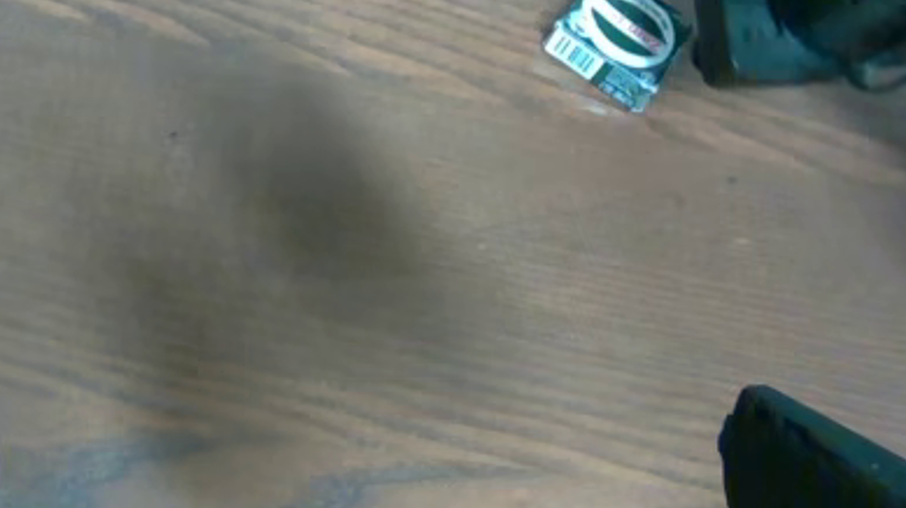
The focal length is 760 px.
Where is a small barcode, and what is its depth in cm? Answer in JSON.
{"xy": [576, 57], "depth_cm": 42.2}
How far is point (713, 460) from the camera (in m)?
0.338
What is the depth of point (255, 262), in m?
0.339
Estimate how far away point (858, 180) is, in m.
0.428
